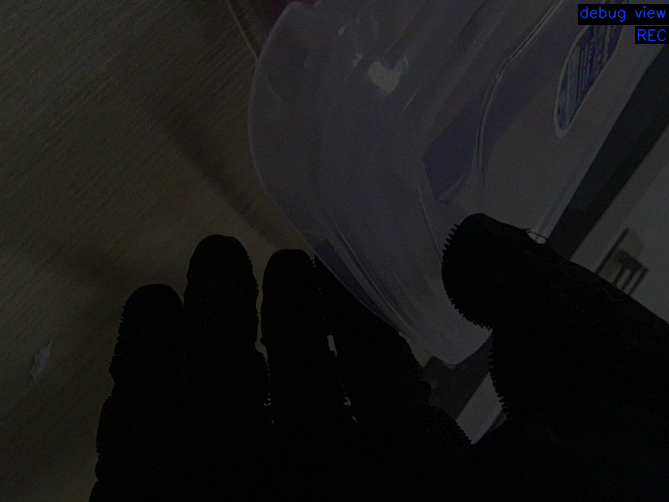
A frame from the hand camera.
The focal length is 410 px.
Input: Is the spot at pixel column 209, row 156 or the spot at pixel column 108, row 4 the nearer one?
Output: the spot at pixel column 108, row 4
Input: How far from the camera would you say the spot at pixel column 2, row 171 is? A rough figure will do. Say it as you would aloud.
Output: twelve centimetres
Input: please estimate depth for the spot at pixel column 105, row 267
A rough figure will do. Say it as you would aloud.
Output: fifteen centimetres
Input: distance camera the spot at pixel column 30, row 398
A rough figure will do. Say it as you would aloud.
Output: sixteen centimetres
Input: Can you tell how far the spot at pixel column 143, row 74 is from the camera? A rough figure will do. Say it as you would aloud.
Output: thirteen centimetres
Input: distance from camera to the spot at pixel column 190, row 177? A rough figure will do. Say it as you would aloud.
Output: fifteen centimetres
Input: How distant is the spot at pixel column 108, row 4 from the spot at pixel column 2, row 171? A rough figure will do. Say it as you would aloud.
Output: five centimetres
